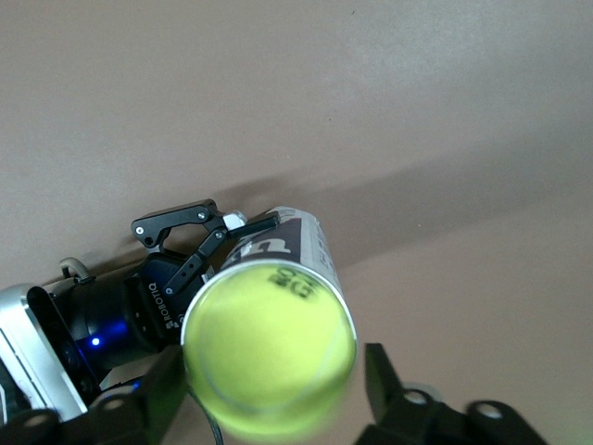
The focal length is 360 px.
Before approaching the tennis ball seen at (269, 337), how far must I move horizontally and vertically to be lined up? Answer in a sentence.

The move is 0.1 centimeters left and 1.8 centimeters up.

